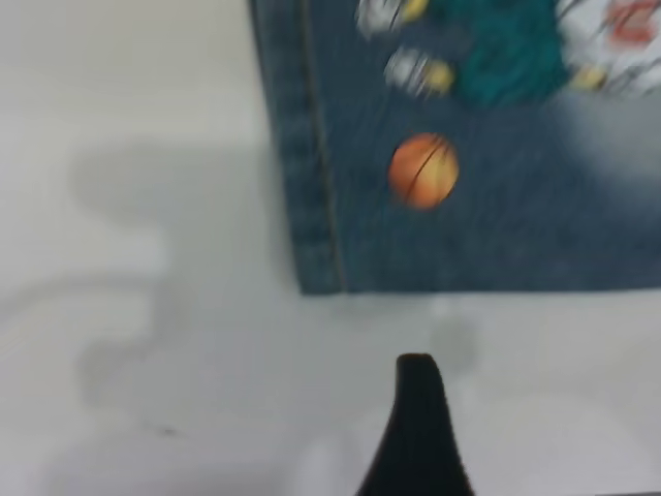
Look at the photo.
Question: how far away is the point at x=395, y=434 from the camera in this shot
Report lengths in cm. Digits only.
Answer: 9.7

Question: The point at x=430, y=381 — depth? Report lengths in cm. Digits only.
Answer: 11.8

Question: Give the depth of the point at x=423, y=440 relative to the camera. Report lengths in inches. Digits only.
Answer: 3.7

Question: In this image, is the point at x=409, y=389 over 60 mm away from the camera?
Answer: yes

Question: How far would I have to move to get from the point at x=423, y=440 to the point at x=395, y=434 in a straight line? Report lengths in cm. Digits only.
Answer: 0.5

